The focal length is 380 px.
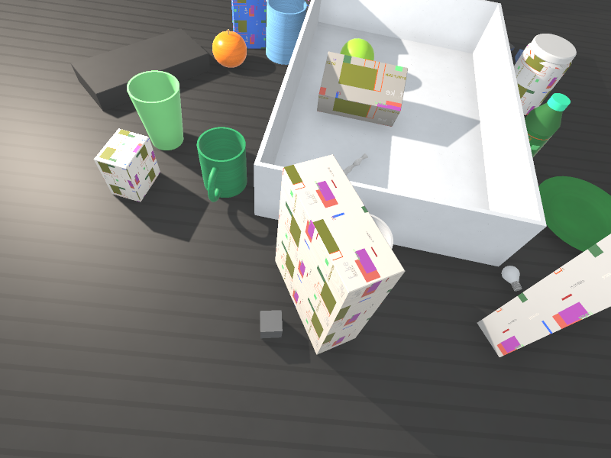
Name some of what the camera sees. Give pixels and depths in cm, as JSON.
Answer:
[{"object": "box", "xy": [362, 89], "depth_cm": 69.7}, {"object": "mug", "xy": [223, 170], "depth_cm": 56.4}, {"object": "cup", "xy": [160, 113], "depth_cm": 58.3}, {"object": "bulb", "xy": [512, 276], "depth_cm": 57.4}]

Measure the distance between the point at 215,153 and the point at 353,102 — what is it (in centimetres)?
27.1

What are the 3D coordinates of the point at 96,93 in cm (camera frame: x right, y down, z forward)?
(-36.6, -23.8, 66.2)

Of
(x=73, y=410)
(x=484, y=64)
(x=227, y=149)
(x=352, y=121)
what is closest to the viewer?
(x=73, y=410)

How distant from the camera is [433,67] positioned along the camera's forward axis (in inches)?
34.46

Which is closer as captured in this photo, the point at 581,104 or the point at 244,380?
the point at 244,380

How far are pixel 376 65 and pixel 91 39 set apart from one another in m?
0.60

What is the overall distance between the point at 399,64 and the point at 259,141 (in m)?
0.41

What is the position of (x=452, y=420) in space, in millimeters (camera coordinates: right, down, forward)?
(185, 241, 475)

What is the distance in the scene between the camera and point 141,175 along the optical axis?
578mm

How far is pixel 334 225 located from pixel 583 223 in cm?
55.6

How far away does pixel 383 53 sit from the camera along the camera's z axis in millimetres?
885

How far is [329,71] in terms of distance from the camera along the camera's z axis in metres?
0.70

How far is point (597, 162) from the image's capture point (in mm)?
763

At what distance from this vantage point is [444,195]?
2.198 feet

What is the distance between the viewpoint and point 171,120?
607 mm

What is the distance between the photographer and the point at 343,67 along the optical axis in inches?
27.74

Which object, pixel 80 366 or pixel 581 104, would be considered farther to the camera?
pixel 581 104
